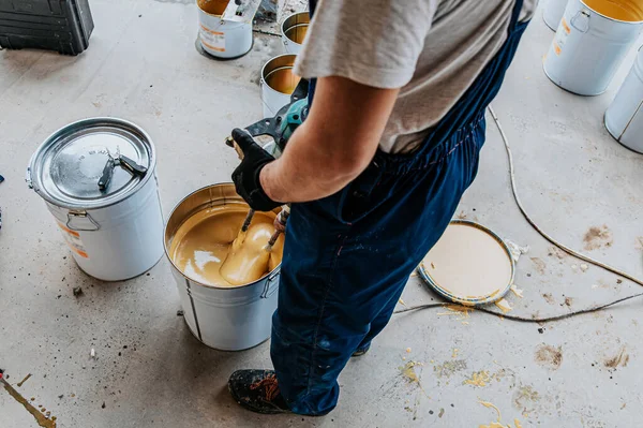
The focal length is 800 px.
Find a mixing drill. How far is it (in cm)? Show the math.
Position in the image: (279, 136)
Edge pixels: (247, 229), (302, 78)
Apparent size = √((302 − 247)² + (229 − 78)²) = 161 px
True size ≈ 38.7 cm
Distance from the camera = focal length × true size ÷ apparent size = 800 × 38.7 ÷ 161 = 192.3 cm
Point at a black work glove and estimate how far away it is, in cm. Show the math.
Position in the image: (252, 173)
Edge pixels: (242, 130), (259, 210)
Apparent size = √((259 − 242)² + (210 − 130)²) = 82 px
True size ≈ 17.5 cm
Distance from the camera = focal length × true size ÷ apparent size = 800 × 17.5 ÷ 82 = 170.7 cm
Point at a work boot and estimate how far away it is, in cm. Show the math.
Position in the image: (257, 392)
Edge pixels: (230, 375), (292, 412)
Apparent size = √((292 − 230)² + (412 − 375)²) = 72 px
True size ≈ 19.5 cm
Distance from the camera = focal length × true size ÷ apparent size = 800 × 19.5 ÷ 72 = 216.7 cm
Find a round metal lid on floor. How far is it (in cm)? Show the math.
Position in the image: (468, 265)
Edge pixels: (425, 255), (512, 275)
Apparent size = √((512 − 425)² + (275 − 255)²) = 89 px
True size ≈ 28.8 cm
Distance from the camera = focal length × true size ÷ apparent size = 800 × 28.8 ÷ 89 = 258.9 cm
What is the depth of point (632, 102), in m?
2.973
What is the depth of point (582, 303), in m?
2.542
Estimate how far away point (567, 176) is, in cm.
293.1
